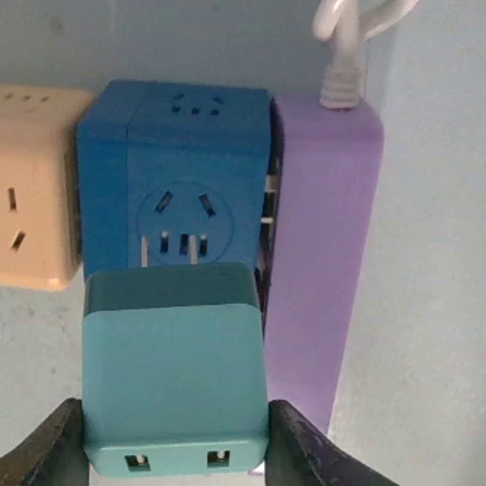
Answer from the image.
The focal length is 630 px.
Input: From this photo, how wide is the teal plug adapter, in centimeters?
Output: 3.9 cm
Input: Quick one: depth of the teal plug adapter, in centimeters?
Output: 13.8 cm
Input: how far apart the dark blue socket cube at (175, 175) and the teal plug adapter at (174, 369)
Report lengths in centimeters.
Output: 7.9 cm
